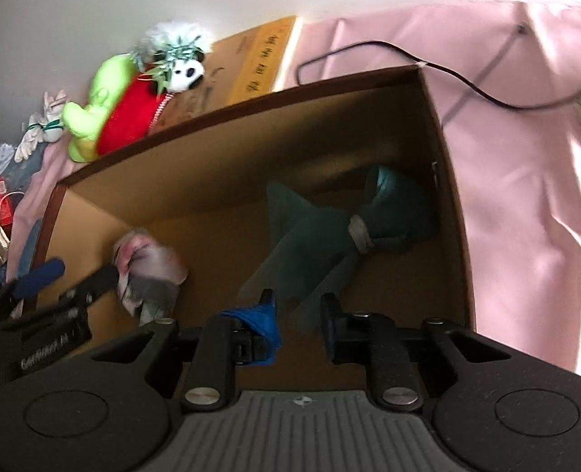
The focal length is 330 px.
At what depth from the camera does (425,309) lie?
0.568 ft

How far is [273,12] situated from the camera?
35.2 centimetres

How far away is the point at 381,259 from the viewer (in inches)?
7.99

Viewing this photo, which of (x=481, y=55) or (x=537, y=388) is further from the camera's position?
(x=481, y=55)

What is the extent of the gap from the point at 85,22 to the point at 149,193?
390 millimetres

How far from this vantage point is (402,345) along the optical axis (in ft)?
0.248

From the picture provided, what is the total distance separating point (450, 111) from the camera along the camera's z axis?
0.761 ft

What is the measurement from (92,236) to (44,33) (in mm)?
460

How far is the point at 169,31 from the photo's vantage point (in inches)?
13.76

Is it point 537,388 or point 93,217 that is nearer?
point 537,388

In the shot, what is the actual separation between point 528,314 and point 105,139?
0.485m

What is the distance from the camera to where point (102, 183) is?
24.4 centimetres

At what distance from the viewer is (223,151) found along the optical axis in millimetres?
208

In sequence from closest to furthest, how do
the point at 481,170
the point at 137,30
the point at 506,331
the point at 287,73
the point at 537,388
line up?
the point at 537,388 → the point at 506,331 → the point at 481,170 → the point at 287,73 → the point at 137,30

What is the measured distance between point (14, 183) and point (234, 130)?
0.715 meters

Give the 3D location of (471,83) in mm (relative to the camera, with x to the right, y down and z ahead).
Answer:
(149, -125, 229)

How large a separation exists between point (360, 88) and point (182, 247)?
0.196 m

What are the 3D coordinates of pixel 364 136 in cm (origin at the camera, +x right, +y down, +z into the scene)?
(4.2, -5.6, 18.4)

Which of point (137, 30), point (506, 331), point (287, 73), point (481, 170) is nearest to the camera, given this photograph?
point (506, 331)

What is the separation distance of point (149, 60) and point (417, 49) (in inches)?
13.04

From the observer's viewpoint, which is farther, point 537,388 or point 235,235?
point 235,235

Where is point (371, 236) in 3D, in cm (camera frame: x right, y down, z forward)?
(4.8, 0.0, 19.7)

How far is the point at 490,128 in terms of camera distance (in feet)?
0.689
